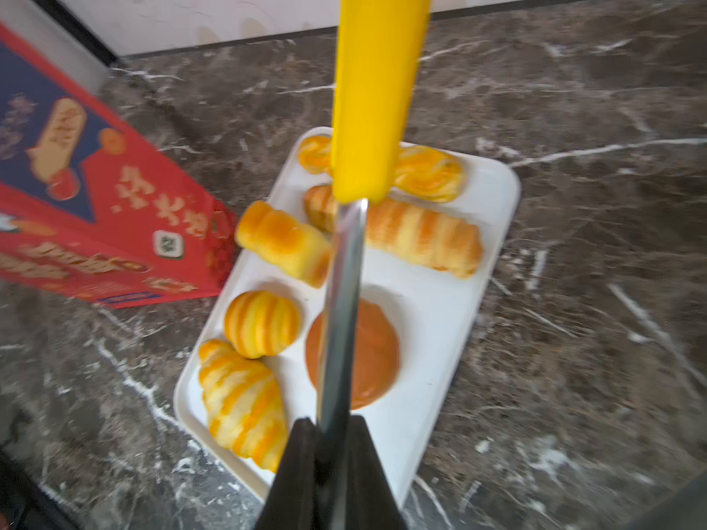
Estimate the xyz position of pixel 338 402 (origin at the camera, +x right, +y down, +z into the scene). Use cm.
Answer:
(-0.4, 3.0, 7.1)

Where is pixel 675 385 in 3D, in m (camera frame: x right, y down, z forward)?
(0.238, 0.084, 0.241)

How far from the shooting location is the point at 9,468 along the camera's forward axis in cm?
39.1

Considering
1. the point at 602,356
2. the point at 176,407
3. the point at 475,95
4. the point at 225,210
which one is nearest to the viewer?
the point at 602,356

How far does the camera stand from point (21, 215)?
18.3 cm

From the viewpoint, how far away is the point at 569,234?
289mm

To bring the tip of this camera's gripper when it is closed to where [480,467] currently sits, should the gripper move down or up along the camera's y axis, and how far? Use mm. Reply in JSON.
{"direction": "down", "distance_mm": 106}

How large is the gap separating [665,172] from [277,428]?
0.414 meters

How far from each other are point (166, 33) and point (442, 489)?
839 mm

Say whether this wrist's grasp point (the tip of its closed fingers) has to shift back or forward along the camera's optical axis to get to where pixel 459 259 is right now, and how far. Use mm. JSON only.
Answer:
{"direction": "forward", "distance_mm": 188}

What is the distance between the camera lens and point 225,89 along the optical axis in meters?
0.490

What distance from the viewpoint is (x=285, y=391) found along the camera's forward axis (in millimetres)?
318

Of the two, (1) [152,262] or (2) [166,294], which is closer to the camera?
(1) [152,262]

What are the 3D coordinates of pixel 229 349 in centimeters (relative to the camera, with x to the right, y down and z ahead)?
(-14.3, 9.0, 33.0)

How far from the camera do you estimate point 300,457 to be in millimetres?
73

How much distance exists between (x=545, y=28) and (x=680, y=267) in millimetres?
274

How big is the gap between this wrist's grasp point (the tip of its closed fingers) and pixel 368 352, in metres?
0.168

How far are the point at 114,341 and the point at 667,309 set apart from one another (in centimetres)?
61.9

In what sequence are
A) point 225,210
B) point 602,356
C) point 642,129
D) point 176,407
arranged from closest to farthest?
point 602,356 < point 642,129 < point 176,407 < point 225,210

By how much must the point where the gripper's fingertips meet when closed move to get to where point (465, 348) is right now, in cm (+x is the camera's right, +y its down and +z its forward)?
(10.9, 2.2, 19.0)

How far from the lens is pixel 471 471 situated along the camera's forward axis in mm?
257

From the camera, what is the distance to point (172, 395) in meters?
0.355

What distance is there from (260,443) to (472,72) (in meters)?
0.445

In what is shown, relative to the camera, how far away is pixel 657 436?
236 millimetres

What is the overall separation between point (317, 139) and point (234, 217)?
0.496ft

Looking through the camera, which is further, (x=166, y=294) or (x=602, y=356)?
(x=166, y=294)

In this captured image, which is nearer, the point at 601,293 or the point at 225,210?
the point at 601,293
